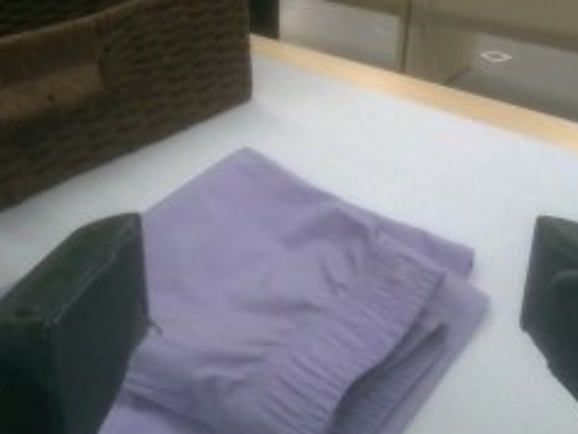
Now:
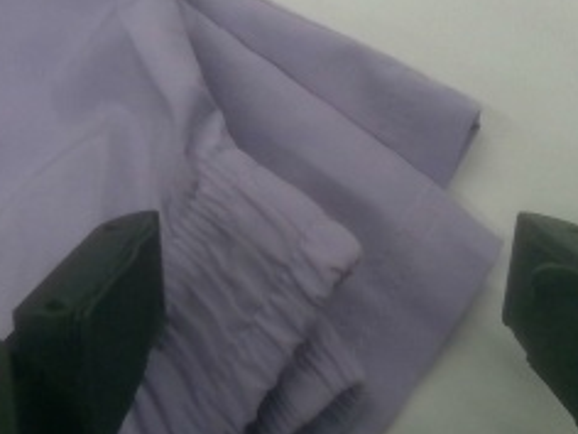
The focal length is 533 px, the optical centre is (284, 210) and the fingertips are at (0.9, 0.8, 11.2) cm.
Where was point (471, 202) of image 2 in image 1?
[475, 286]
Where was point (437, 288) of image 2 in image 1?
[465, 312]
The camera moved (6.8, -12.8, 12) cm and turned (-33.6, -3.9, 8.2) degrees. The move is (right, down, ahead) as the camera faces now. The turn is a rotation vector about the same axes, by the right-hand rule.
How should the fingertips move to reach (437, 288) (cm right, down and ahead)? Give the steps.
Match in image 1: (465, 312)
Lens distortion: small
Without the rotation = (465, 312) rotated by (33.6, 3.9, -8.2) degrees = (514, -49)
Shift in y = -49 - 288 = -337 px
Pixels from centre = -49 - 210 = -259 px
Depth = (focal length * move down - pixels from centre * move ahead) / shift = (533 * (-12.8) - (-259) * 12) / (-337) = (-6822.4 - (-3108)) / (-337) = -3714.4 / (-337) = 11.0 cm
Right of the camera = (x - centre x) * depth / focal length = (437 - 284) * 11.0 / 533 = 3.2 cm
Down from the camera = (y - centre y) * depth / focal length = (288 - 210) * 11.0 / 533 = 1.6 cm
From the fingertips = (right, down, depth) - fingertips = (3.2, 1.6, 11.0) - (0.9, 0.8, 11.2) = (2.3, 0.8, -0.2) cm
Would the fingertips close on that exact spot? maybe
